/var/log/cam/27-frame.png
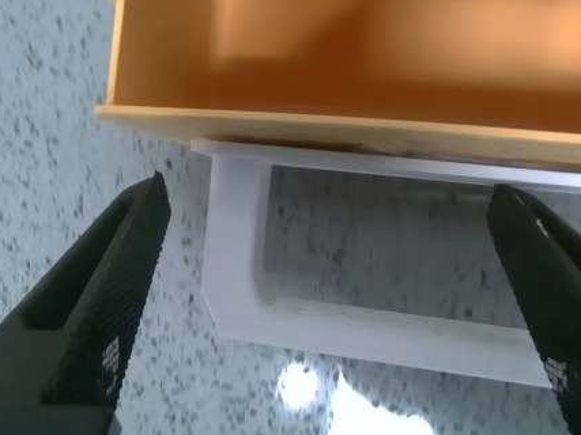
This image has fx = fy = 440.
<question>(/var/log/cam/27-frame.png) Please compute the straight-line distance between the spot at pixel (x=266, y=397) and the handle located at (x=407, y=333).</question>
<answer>7.0 centimeters.</answer>
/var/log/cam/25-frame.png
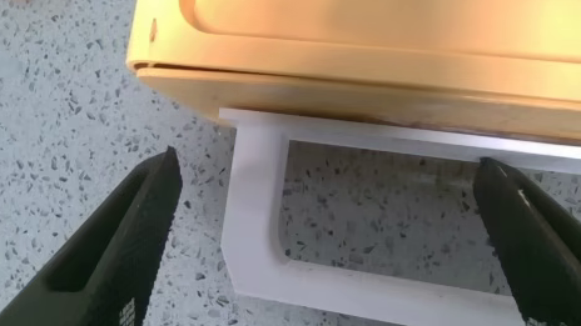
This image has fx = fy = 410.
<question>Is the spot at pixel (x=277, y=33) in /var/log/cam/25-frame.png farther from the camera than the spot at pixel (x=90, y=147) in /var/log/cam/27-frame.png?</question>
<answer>Nope.</answer>
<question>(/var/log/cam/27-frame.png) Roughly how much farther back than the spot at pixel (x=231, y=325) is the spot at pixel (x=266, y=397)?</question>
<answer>3.6 centimeters.</answer>
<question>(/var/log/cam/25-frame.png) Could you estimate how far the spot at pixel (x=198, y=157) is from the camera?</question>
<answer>17.8 centimeters.</answer>
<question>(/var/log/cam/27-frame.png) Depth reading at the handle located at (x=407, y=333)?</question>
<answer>12.8 centimeters.</answer>
